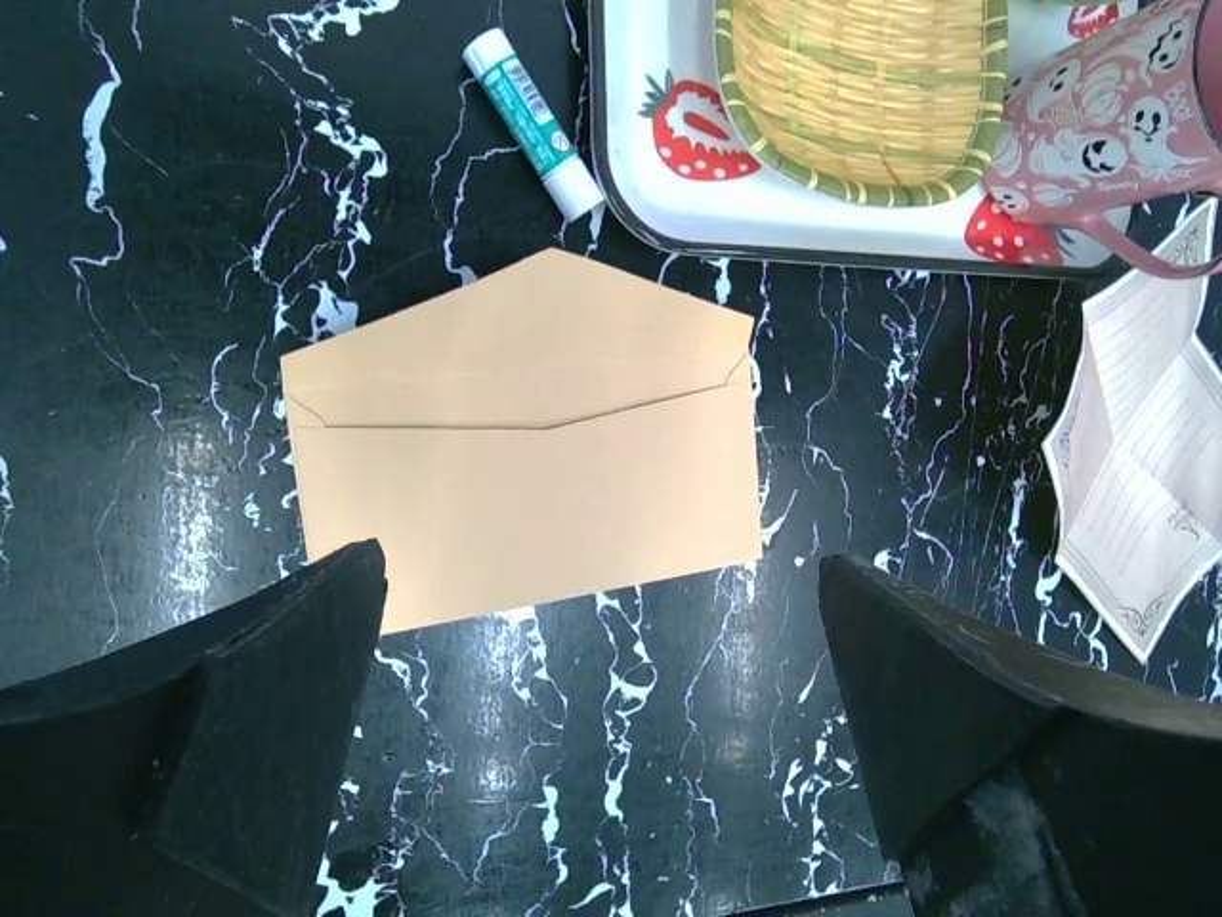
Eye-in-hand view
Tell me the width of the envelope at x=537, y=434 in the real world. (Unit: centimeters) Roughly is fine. Somewhere near 15 centimeters.
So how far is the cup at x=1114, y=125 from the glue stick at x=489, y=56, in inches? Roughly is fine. Looks like 11 inches.
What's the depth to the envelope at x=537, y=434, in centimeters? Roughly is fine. That's 34 centimeters.
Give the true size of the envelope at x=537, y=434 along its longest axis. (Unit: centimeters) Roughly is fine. I'd guess 22 centimeters.
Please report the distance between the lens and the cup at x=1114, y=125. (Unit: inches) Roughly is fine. Roughly 13 inches from the viewpoint.
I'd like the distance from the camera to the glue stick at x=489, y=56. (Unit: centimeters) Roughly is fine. Maybe 31 centimeters.
